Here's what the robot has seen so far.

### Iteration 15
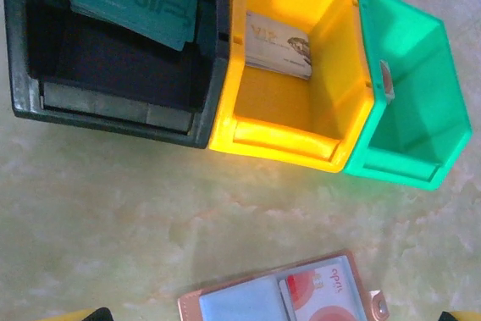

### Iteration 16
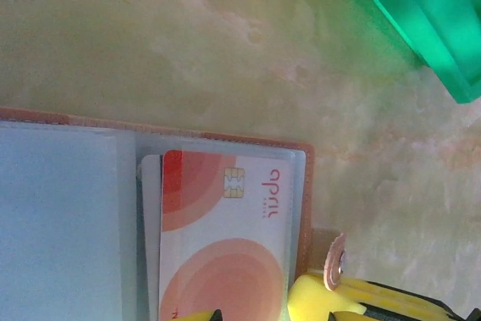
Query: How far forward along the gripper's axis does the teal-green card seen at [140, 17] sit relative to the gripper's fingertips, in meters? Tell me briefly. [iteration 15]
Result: 0.245 m from the fingertips.
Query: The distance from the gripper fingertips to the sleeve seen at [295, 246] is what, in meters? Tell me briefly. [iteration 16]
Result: About 0.061 m from the sleeve seen at [295, 246].
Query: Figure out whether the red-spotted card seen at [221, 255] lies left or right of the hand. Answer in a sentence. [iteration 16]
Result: I'm going with left.
